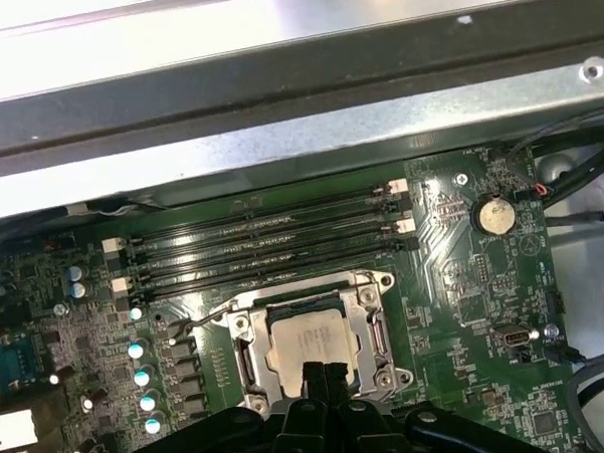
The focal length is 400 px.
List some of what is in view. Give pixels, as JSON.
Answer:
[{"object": "thin wire locking lever", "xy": [214, 315]}]

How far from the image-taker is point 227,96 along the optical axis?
0.218 feet

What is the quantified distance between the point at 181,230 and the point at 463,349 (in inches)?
6.68

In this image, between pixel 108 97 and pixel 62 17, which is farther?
pixel 62 17

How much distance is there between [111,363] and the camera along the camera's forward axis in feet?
0.704

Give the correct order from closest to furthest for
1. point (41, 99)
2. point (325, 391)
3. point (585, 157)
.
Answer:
point (41, 99)
point (325, 391)
point (585, 157)

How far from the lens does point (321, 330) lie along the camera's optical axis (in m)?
0.211

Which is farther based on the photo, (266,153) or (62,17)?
(62,17)

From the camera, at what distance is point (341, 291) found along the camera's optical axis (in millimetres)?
213

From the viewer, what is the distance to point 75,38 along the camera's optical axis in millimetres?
234

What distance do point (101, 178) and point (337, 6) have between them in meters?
0.223

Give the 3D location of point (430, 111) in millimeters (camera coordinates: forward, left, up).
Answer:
(70, -22, 20)

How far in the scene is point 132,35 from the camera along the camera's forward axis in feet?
0.775

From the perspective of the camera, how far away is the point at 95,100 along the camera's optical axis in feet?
0.214

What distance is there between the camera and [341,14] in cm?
24.2

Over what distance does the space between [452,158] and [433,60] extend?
0.165 metres

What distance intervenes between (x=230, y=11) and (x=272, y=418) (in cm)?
22.6

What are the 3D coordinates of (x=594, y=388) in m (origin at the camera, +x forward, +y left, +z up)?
(0.232, -0.171, -0.095)
